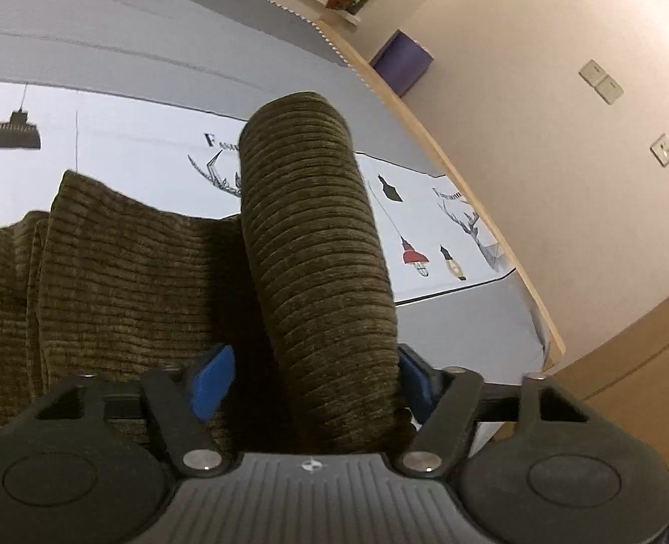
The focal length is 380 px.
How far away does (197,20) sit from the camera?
2.069ft

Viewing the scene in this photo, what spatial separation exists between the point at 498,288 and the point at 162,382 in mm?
833

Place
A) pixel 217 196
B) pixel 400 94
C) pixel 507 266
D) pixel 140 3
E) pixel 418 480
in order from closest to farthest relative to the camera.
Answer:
pixel 418 480, pixel 217 196, pixel 140 3, pixel 507 266, pixel 400 94

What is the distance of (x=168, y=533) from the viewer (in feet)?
0.134

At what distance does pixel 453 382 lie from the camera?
0.316 feet

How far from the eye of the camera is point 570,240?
44.45 inches

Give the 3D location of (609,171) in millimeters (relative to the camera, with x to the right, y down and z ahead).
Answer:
(957, -337, 1006)

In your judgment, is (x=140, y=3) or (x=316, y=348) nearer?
(x=316, y=348)

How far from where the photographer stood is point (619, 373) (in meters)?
0.833

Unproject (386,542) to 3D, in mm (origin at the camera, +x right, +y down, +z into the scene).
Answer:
(8, 39, 43)

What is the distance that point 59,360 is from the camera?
0.130 meters

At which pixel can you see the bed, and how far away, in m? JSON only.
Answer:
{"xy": [224, 41], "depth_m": 0.643}

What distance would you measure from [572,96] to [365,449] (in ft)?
4.795

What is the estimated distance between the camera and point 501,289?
0.819 m

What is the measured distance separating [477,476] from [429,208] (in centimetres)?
78.0

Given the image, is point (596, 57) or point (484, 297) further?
point (596, 57)

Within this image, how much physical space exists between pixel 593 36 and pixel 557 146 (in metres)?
0.503

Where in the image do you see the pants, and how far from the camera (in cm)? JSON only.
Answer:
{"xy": [319, 248], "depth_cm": 12.8}

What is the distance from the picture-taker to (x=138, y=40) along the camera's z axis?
44.3 cm
